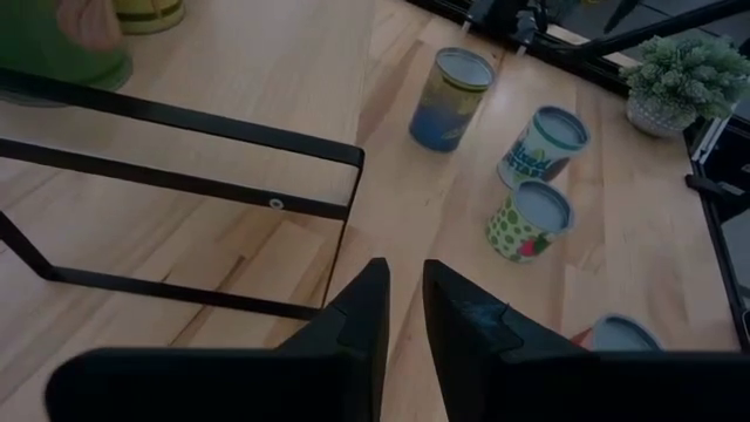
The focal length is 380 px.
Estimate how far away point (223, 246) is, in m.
0.324
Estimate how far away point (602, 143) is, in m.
0.566
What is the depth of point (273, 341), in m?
0.288
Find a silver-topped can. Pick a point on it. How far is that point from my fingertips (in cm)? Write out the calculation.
Where the fingertips would meet: at (412, 281), depth ≈ 11.0 cm
Silver-topped can: at (553, 138), depth ≈ 38.9 cm
Ahead = object depth − fingertip depth = 38.9 − 11.0 = 27.9 cm
Right of the fingertips ≈ 17.2 cm
Down from the fingertips ≈ -9.7 cm
Distance = √(ahead² + right² + down²) = √(27.9² + 17.2² + (-9.7)²) = 34.2 cm
